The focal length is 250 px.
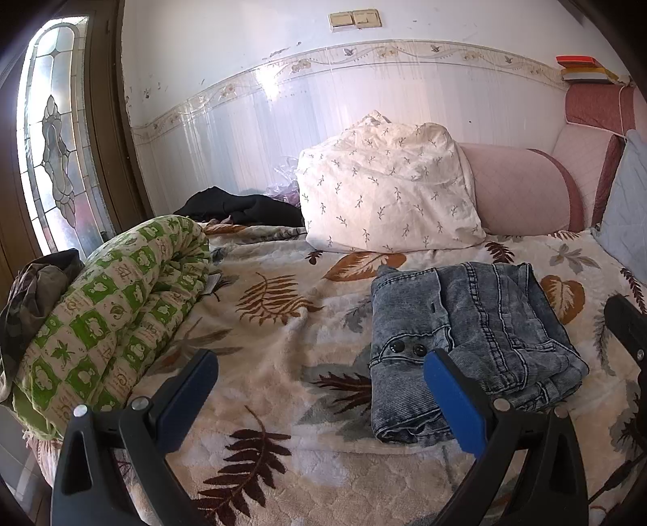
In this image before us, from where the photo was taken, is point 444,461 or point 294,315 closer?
point 444,461

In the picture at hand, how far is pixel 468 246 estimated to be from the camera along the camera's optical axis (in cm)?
43.6

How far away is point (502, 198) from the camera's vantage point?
0.45m

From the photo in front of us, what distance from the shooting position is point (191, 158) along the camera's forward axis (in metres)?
0.88

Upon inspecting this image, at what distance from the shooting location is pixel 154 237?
322 millimetres

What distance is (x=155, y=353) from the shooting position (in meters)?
0.28

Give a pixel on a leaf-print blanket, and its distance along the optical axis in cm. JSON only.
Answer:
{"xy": [282, 352], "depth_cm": 27.5}

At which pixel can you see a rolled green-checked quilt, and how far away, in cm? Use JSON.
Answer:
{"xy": [108, 307], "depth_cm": 21.1}

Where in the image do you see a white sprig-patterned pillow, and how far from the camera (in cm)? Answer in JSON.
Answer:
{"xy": [387, 189], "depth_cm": 43.7}

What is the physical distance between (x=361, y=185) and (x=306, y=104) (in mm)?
489

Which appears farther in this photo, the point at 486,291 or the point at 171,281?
the point at 171,281

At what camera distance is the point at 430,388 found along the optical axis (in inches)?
3.83

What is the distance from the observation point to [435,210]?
42.4cm

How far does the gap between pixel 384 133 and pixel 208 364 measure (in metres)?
0.58

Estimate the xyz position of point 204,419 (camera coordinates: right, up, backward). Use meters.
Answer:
(-0.119, -0.148, -0.206)

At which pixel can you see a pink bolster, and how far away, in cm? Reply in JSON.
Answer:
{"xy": [521, 189], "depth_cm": 43.5}

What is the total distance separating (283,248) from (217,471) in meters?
0.44

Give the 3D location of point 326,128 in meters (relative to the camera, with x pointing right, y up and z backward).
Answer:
(0.024, 0.501, -0.733)

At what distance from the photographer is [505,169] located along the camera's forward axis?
449mm

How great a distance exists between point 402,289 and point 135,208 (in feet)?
3.83

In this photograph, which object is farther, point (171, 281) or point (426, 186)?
point (426, 186)
